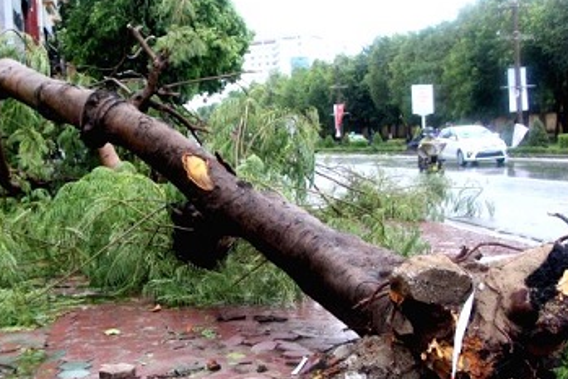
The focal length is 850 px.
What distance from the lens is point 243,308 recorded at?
6.15 meters

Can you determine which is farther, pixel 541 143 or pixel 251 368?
pixel 541 143

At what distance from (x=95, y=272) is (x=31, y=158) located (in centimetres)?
211

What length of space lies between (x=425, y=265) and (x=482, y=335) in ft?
1.29

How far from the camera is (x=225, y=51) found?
2090 centimetres

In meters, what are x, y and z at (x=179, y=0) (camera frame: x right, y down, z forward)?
(-1.04, -1.87, 8.41)

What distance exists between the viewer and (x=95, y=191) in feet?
22.6

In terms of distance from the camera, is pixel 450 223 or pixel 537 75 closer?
pixel 450 223

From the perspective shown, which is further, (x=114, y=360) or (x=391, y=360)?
(x=114, y=360)

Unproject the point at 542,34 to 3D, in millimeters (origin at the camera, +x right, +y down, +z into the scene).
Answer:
(11264, -6735, 37736)

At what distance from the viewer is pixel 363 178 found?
7.62m

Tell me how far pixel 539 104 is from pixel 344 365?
42.8 metres

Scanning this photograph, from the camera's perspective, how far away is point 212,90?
809 inches

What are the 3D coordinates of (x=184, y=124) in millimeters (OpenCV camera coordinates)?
(-951, -623, 8081)

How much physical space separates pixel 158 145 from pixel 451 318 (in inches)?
103

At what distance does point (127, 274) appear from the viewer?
6762 millimetres

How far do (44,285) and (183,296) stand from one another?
132 cm

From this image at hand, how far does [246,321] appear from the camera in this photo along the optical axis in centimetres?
574

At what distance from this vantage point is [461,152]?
90.8 ft

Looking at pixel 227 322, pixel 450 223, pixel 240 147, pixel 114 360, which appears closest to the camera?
pixel 114 360

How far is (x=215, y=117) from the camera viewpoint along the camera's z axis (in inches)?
300

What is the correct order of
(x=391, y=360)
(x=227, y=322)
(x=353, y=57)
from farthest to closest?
(x=353, y=57) > (x=227, y=322) > (x=391, y=360)

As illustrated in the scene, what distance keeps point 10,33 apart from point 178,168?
3143 mm
